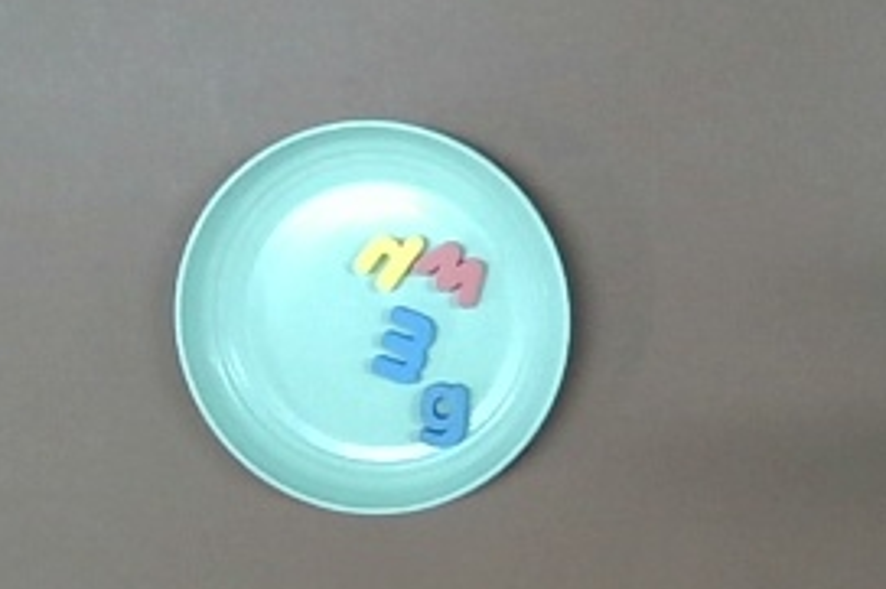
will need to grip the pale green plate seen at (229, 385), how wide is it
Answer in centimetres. approx. 20.0 centimetres
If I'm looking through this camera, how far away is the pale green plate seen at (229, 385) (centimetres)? approx. 64.9 centimetres
